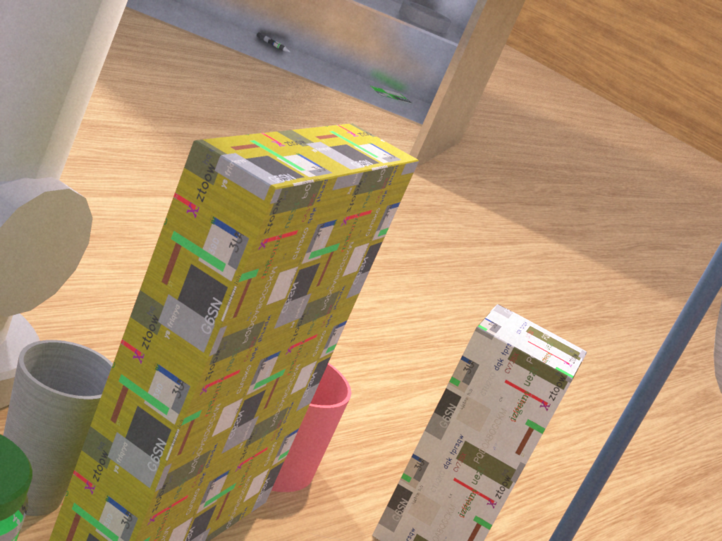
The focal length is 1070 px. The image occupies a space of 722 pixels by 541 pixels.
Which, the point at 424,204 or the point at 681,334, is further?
the point at 424,204

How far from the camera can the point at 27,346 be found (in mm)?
700

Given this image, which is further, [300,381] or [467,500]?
[467,500]

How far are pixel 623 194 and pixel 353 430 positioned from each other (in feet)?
5.011

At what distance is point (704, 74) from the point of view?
132.30 inches

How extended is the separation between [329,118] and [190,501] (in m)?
1.319

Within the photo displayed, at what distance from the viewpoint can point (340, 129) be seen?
28.16 inches

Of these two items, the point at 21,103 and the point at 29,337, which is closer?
the point at 21,103

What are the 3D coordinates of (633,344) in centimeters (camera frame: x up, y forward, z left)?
(-10.4, 149.8, -38.0)

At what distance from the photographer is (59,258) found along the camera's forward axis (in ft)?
2.571

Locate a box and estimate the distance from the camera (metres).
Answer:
(481,432), 0.794 metres

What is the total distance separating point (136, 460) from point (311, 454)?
236mm

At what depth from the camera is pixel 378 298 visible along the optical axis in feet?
4.211

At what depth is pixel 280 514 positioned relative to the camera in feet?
2.709

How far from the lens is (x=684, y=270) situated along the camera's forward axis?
1.979m

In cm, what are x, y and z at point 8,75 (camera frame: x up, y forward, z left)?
(12.9, 70.9, 23.3)

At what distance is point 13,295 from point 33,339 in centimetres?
8.7

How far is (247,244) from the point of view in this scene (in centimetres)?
57.3
